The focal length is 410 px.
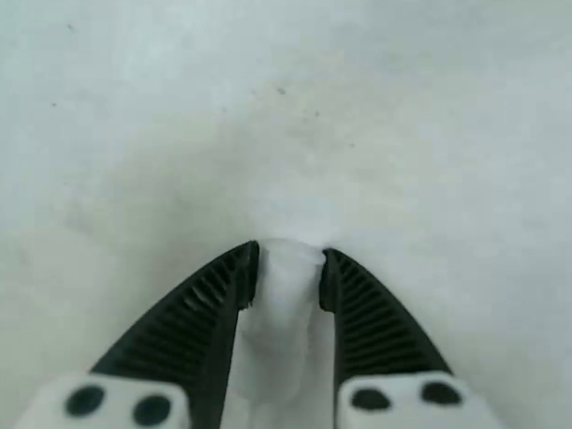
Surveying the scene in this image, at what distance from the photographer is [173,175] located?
136 mm

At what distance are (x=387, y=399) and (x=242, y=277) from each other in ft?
0.191

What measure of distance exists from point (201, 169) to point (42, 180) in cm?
5.8

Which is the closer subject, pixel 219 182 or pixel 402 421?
pixel 402 421

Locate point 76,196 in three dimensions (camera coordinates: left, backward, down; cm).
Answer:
(7.2, -14.5, -0.6)

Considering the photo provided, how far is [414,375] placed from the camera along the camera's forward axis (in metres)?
0.085

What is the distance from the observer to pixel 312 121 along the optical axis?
124 mm

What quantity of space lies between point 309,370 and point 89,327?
3.27 inches

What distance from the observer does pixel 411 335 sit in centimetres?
9.6

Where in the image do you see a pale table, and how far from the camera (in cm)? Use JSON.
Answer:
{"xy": [285, 101], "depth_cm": 12.4}

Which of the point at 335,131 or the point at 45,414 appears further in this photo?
the point at 335,131

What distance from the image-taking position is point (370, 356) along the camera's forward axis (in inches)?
3.57

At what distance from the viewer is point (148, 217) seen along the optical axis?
14.2 cm

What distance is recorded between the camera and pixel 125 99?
132mm

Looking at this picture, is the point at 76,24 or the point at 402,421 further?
the point at 76,24

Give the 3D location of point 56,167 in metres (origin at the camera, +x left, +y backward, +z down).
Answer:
(0.078, -0.143, -0.016)

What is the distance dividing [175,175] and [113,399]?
0.077m

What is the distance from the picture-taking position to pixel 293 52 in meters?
0.120
